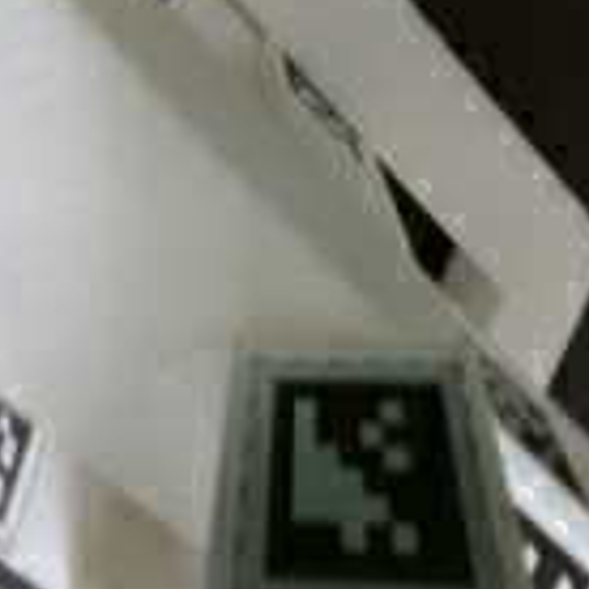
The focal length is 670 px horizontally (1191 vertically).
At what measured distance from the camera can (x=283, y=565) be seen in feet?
0.210

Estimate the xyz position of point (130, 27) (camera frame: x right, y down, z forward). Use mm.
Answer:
(-21, -20, 88)

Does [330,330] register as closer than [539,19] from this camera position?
Yes

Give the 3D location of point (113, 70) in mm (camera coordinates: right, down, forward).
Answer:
(-22, -15, 83)

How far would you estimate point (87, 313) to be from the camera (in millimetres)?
89

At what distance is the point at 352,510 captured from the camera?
0.225 ft

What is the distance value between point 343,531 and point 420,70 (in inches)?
4.05

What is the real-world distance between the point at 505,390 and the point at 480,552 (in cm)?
4.7

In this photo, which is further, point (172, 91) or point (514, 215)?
point (514, 215)

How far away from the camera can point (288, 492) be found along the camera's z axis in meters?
0.070

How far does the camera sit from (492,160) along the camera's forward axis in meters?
0.163

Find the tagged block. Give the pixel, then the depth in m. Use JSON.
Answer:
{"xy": [364, 522], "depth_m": 0.068}

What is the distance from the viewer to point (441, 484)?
0.233ft

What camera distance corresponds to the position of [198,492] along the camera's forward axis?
0.097 meters

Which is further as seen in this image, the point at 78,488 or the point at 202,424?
the point at 78,488

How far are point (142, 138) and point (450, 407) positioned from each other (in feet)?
0.138

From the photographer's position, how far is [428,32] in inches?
6.10

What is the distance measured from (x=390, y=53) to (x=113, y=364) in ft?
0.288
